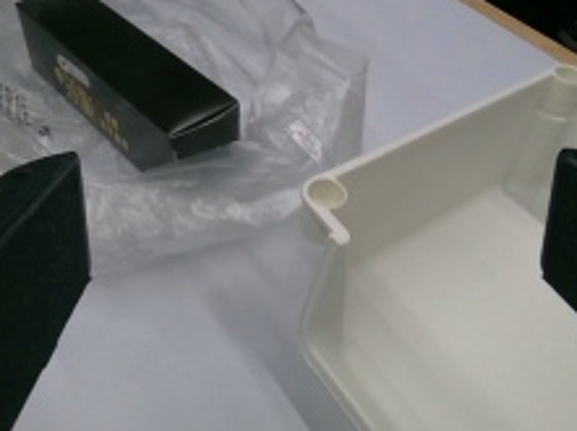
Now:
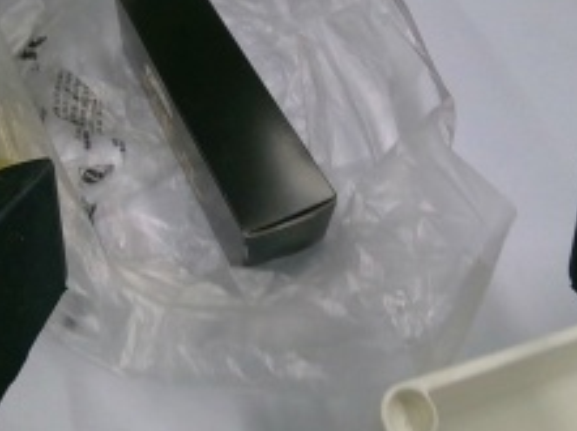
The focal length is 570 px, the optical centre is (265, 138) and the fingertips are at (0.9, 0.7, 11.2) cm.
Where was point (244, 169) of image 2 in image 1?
[160, 96]
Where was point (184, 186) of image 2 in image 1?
[111, 150]
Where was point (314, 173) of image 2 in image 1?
[217, 90]
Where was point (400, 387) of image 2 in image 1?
[313, 180]
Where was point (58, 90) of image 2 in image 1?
out of view
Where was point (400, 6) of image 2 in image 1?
out of view
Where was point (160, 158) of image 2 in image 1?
[85, 133]
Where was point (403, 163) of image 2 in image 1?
[283, 65]
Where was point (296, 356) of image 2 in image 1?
[230, 200]
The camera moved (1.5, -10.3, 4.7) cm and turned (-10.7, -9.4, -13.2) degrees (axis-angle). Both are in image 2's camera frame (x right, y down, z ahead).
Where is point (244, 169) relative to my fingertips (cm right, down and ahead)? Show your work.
Same point in image 1: (160, 96)
Lens distortion: small
With the camera's turn undone = (160, 96) rotated by (10.7, 9.4, 13.2) degrees = (277, -24)
Shift in y = -24 - 169 = -193 px
Pixels from centre = -24 - 138 = -162 px
Depth = (focal length × move down - pixels from centre × move ahead) / shift = (570 × (-10.3) - (-162) × 4.7) / (-193) = (-5871 - (-761.4)) / (-193) = -5109.6 / (-193) = 26.5 cm
Right of the camera = (x - centre x) × depth / focal length = (244 - 265) × 26.5 / 570 = -1.0 cm
Down from the camera = (y - centre y) × depth / focal length = (169 - 138) × 26.5 / 570 = 1.4 cm
From the fingertips = (right, down, depth) - fingertips = (-1.0, 1.4, 26.5) - (0.9, 0.7, 11.2) = (-1.9, 0.7, 15.3) cm
Is that point where the fingertips would close? no
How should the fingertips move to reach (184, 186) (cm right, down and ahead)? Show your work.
Same point in image 1: (111, 150)
Lens distortion: small
With the camera's turn undone = (111, 150) rotated by (10.7, 9.4, 13.2) degrees = (219, 20)
Shift in y = 20 - 186 = -166 px
Pixels from centre = 20 - 138 = -118 px
Depth = (focal length × move down - pixels from centre × move ahead) / shift = (570 × (-10.3) - (-118) × 4.7) / (-166) = (-5871 - (-554.6)) / (-166) = -5316.4 / (-166) = 32.0 cm
Right of the camera = (x - centre x) × depth / focal length = (184 - 265) × 32.0 / 570 = -4.5 cm
Down from the camera = (y - centre y) × depth / focal length = (186 - 138) × 32.0 / 570 = 2.7 cm
From the fingertips = (right, down, depth) - fingertips = (-4.5, 2.7, 32.0) - (0.9, 0.7, 11.2) = (-5.4, 2.0, 20.8) cm
Is that point where the fingertips would close? no
